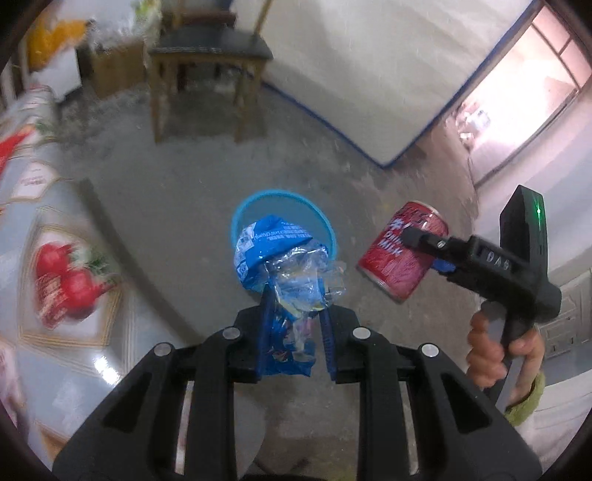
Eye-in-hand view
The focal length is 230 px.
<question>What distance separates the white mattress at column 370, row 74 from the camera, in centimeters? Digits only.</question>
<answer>88.1</answer>
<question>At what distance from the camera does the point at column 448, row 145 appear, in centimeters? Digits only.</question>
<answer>224.8</answer>
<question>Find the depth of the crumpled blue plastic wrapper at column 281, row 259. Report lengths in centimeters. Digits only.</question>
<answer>11.0</answer>
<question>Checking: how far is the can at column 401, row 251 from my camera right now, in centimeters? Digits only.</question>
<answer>18.7</answer>
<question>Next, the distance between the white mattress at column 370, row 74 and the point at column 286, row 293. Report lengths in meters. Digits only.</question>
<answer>1.196</answer>
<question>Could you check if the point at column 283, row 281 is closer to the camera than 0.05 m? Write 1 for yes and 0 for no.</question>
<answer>0</answer>
